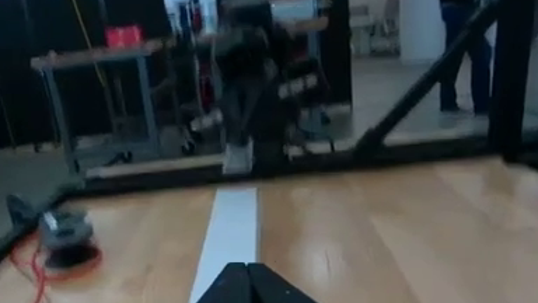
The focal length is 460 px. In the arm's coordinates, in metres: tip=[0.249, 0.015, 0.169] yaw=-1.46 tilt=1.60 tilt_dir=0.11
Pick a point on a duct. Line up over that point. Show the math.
Duct: pixel (229, 229)
Where the gripper would land: below the picture
Error right in the picture ~ -0.007 m
Error up in the picture ~ 0.345 m
Picture right, in the arm's axes = (cos(yaw), sin(yaw)) = (cos(-1.46), sin(-1.46)) = (0.111, -0.994)
Picture up, in the arm's axes = (-sin(yaw), cos(yaw)) = (0.994, 0.111)
Move = error right * picture right + error up * picture up = -0.007 * (0.111, -0.994) + 0.345 * (0.994, 0.111) = (0.342, 0.045) m
Goal = tip + move = (0.249, 0.015) + (0.342, 0.045) = (0.591, 0.060) m
Distance to move = sqrt(0.342**2 + 0.045**2) = 0.345 m
Lined up before the move (within 0.02 m)? 0.345 >= 0.02, so no
